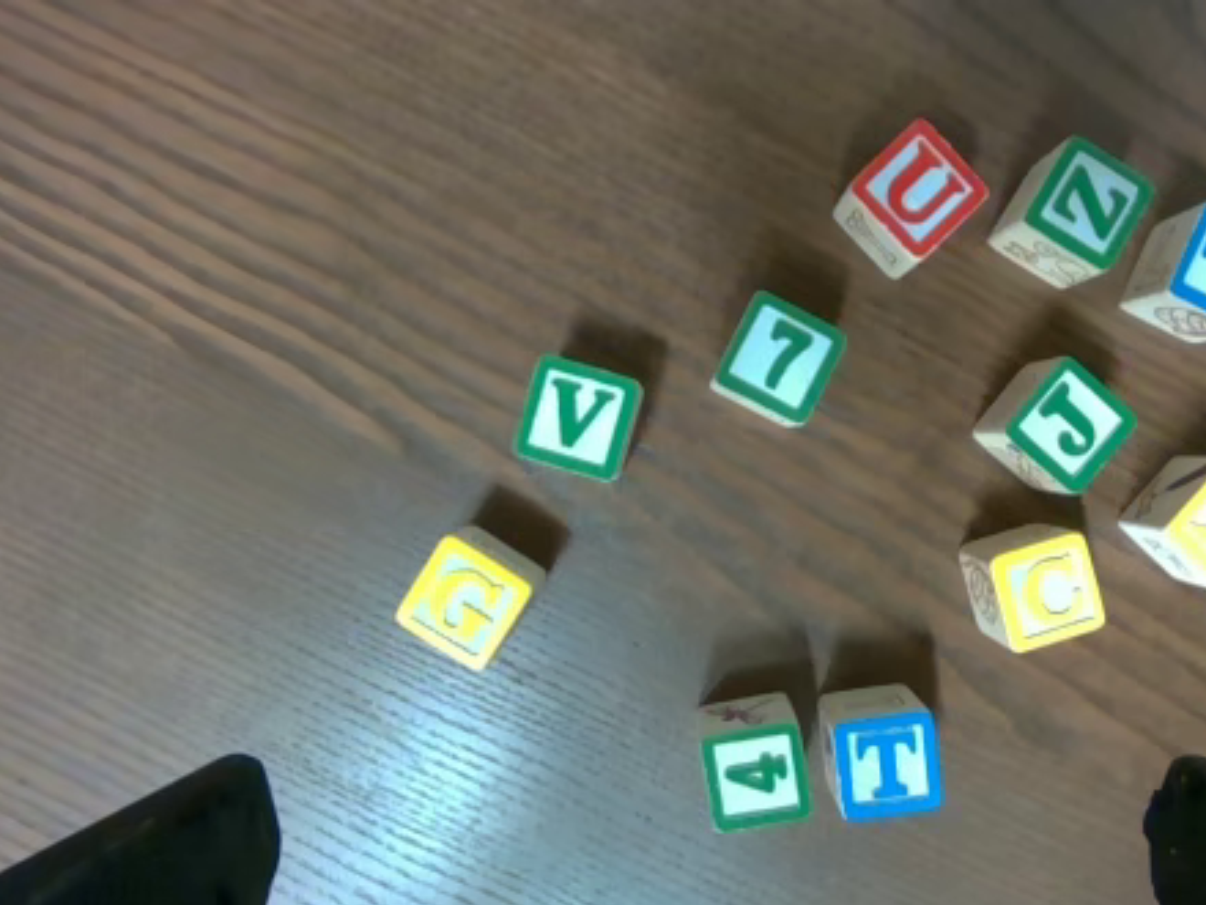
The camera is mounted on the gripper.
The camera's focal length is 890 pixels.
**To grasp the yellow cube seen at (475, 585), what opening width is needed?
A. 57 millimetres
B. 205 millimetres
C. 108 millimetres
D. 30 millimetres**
D

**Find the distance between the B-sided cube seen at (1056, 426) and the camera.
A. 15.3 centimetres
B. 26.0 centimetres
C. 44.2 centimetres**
B

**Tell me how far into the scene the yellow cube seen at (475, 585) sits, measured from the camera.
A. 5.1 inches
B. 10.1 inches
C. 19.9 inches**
B

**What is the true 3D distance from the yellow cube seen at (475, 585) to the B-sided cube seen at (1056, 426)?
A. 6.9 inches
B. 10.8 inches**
A

